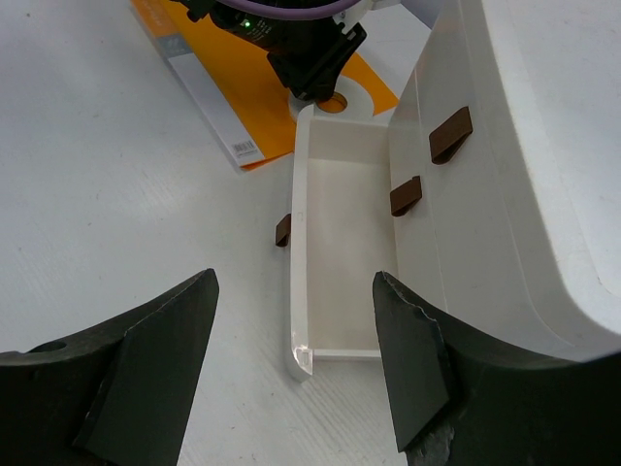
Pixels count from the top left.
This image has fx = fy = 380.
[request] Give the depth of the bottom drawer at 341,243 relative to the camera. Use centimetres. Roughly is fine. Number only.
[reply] 42
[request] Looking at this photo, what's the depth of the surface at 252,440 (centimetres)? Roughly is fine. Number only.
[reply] 33
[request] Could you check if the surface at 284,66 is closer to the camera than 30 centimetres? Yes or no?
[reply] No.
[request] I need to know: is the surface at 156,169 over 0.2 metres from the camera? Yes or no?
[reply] Yes.
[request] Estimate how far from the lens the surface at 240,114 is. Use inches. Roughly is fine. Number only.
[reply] 19
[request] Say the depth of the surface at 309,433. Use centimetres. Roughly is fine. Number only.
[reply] 34
